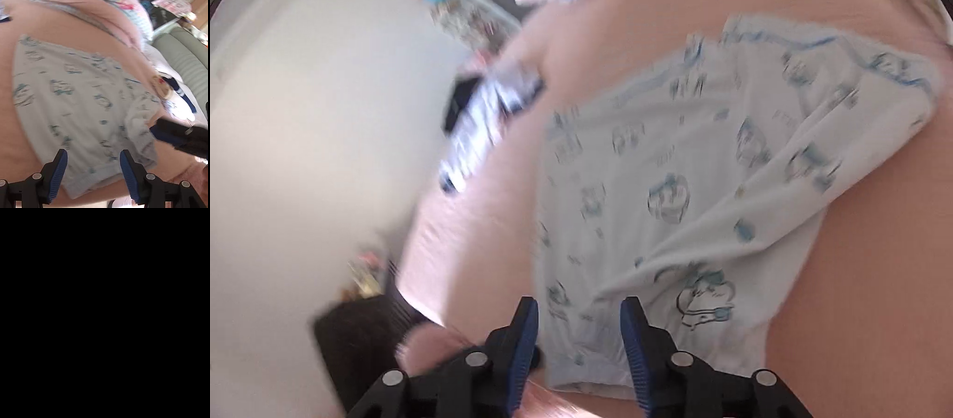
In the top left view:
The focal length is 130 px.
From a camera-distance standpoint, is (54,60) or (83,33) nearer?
(54,60)

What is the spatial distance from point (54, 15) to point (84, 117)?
1.663ft

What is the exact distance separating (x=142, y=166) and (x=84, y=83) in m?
0.179

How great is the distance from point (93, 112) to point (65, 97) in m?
0.049

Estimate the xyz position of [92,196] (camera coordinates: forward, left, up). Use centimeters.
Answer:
(12.9, 1.2, -11.6)

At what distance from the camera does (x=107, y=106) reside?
222 millimetres

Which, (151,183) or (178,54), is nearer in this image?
(151,183)

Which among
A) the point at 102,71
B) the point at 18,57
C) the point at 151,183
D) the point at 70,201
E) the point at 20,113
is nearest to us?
the point at 151,183

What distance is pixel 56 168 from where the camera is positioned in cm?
8.0

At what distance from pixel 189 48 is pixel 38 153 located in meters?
1.604

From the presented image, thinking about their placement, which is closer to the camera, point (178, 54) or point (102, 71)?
point (102, 71)

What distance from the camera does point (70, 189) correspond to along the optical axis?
0.119 metres

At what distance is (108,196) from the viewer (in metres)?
0.140

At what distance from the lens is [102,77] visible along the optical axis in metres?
0.271

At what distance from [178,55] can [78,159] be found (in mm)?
1499

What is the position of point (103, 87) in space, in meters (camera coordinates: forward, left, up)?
(0.249, 0.000, 0.032)

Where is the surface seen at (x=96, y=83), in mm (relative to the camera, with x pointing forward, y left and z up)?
(245, 14, 39)

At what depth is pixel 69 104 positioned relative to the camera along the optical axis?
183 mm

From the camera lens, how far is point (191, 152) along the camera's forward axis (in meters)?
0.119

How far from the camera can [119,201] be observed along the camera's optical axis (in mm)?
513

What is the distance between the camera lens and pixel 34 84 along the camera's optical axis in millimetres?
171

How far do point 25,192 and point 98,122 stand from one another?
0.147 meters

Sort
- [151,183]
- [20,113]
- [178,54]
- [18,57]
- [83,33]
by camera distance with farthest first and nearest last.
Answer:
1. [178,54]
2. [83,33]
3. [18,57]
4. [20,113]
5. [151,183]
